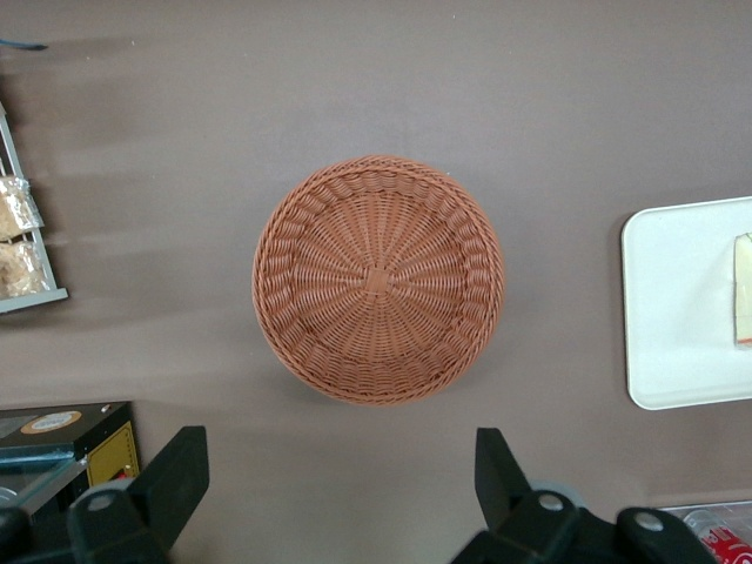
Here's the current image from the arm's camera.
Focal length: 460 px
From the tips of the fingers, how far forward along the approach axis is the empty basket at pixel (378, 280)? A rough figure will do. -> 41 cm
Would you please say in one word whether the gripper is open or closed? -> Open
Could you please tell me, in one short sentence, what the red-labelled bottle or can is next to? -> It is next to the gripper's right finger.
Compared with the jaws, is the empty basket at pixel (378, 280) on the left or the right? -> right
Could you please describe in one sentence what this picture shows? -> A round woven basket sits on a grey surface between a white tray on the right and a rack of wrapped items on the left, with a dark box and a red-labelled container near the black gripper fingers at the bottom.
